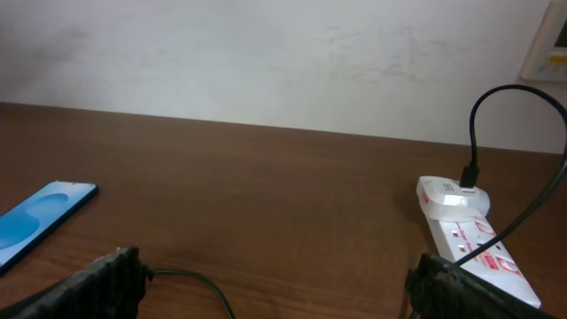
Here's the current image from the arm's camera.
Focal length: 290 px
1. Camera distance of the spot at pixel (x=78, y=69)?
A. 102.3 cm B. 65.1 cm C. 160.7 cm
B.
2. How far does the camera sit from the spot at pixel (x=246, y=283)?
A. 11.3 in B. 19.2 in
A.
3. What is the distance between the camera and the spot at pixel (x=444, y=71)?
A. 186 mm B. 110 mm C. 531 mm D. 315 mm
C.
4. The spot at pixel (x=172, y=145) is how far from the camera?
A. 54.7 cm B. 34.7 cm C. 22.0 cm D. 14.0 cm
A.
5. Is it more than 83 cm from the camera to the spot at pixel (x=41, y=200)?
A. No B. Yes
A.
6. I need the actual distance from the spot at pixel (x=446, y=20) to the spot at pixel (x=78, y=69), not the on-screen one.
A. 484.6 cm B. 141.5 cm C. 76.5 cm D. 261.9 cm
C.
